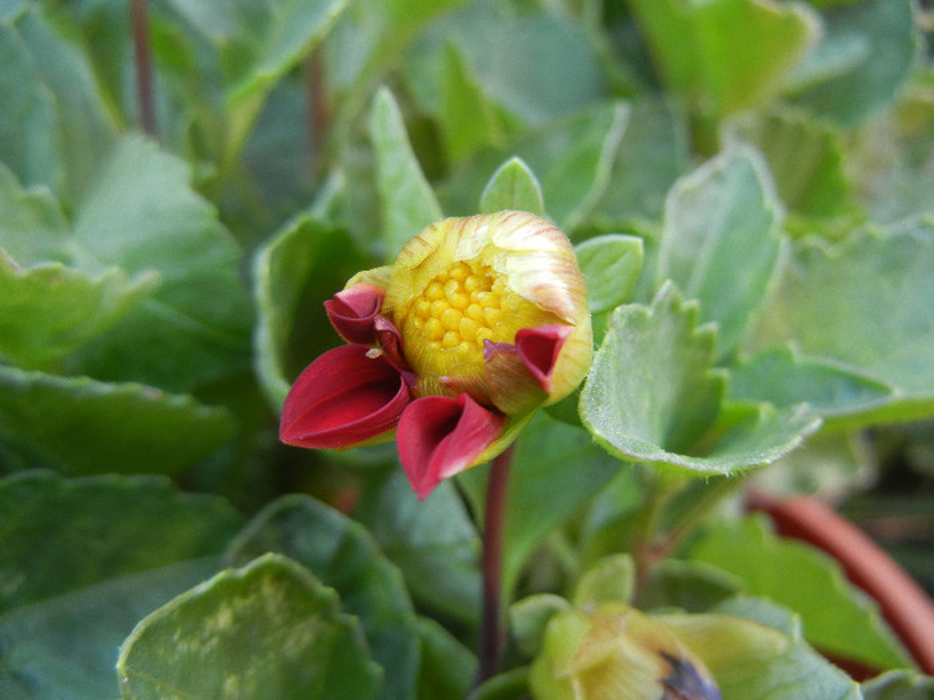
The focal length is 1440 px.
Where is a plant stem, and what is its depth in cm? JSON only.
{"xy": [494, 567], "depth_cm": 15.5}
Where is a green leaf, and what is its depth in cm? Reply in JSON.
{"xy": [248, 640], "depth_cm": 14.6}
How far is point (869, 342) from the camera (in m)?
0.18
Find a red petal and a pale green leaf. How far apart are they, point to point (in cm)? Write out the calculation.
Red petal: at (343, 400), depth ≈ 13.0 cm
Pale green leaf: at (183, 263), depth ≈ 17.8 cm
Offset in the image plane ≈ 2.8 cm
Depth offset = 17.8 − 13.0 = 4.8 cm
Straight-line distance = √(offset in the image plane² + depth offset²) = √(2.8² + 4.8²) = 5.6 cm
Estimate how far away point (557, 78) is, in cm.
23.9
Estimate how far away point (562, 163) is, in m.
0.19
